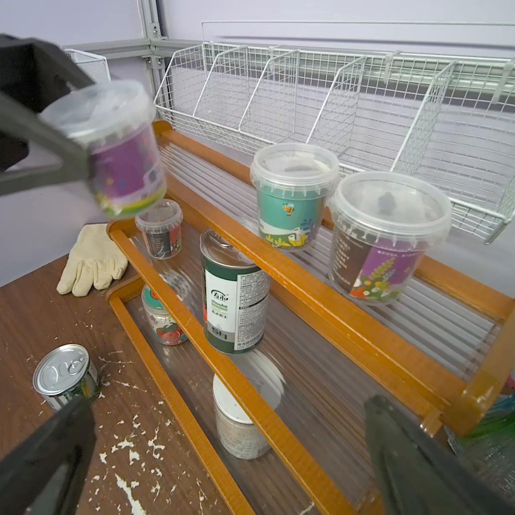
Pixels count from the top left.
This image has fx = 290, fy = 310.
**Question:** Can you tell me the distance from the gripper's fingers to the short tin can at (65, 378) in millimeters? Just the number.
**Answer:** 410

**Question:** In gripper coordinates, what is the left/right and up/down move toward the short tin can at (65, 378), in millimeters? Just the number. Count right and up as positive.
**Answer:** (-233, -249)

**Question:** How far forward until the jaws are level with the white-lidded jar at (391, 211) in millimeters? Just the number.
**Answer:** 102

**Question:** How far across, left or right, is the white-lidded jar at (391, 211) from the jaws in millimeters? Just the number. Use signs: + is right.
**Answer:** +97

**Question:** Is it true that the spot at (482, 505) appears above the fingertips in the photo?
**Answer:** no

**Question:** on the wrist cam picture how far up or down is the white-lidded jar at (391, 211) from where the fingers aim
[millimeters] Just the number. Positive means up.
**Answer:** +30

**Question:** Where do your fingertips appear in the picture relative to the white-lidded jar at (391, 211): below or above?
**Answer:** below

